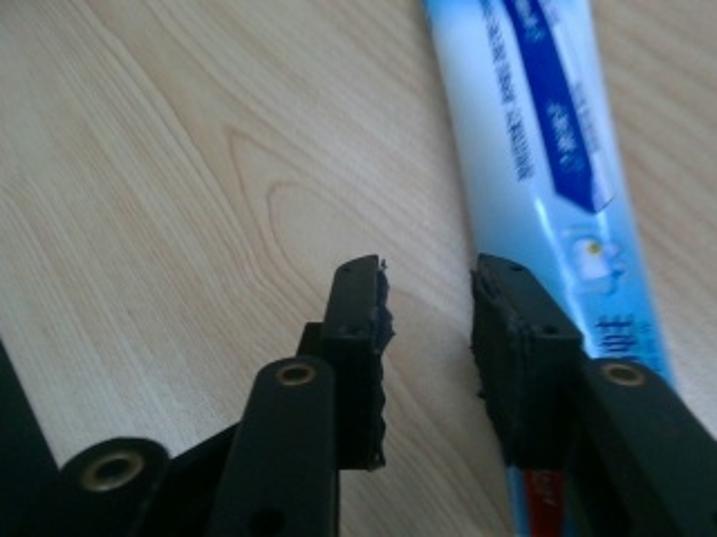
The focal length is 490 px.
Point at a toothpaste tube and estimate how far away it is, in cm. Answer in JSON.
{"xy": [518, 54], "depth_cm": 13.3}
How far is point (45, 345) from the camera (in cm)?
15.2
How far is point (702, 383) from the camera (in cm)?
12.3
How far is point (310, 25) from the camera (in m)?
0.184
